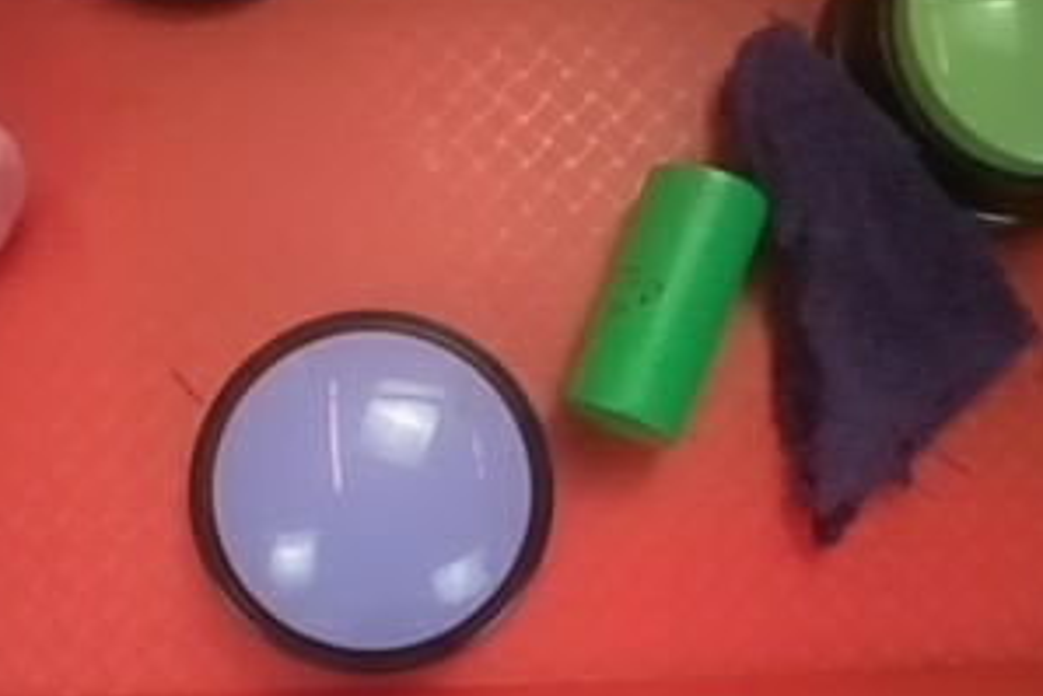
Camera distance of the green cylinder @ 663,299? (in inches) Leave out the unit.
10.4
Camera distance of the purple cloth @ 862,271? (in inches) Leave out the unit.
10.5
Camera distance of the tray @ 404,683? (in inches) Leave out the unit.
11.0
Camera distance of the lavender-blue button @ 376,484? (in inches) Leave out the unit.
9.9
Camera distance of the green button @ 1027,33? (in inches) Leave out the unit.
10.2
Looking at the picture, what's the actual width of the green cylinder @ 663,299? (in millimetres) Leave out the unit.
29
